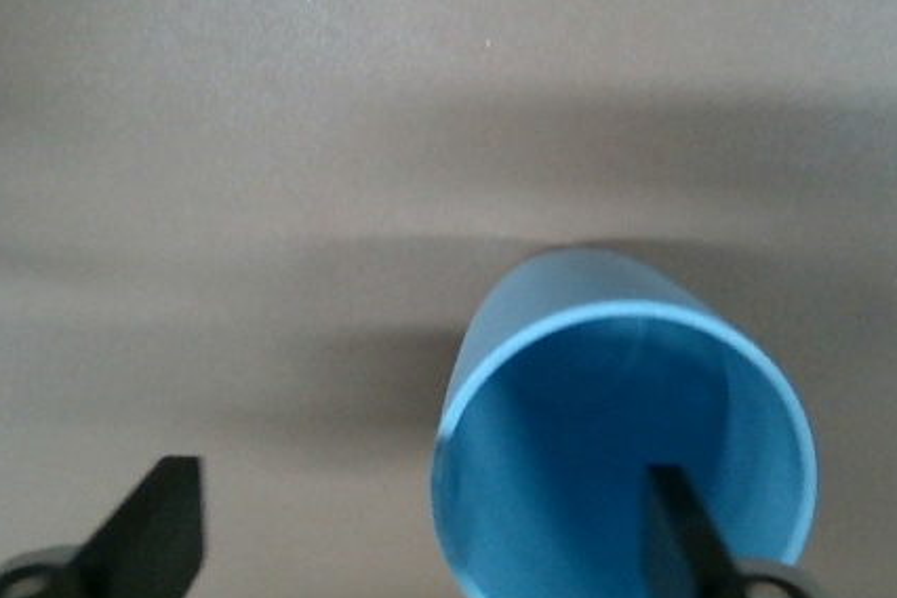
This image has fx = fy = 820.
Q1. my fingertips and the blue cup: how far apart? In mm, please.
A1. 119

